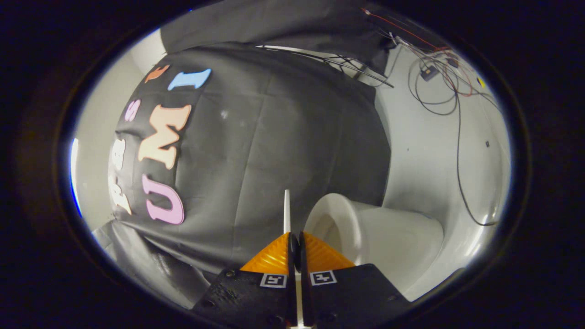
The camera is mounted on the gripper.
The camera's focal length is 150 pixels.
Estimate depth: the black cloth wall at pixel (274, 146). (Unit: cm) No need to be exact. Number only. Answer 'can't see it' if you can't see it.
59

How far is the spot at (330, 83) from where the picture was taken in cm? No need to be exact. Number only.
65

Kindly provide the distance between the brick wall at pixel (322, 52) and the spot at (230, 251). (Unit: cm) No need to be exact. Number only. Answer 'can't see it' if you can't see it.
can't see it

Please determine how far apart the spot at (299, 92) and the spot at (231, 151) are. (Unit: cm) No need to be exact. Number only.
43

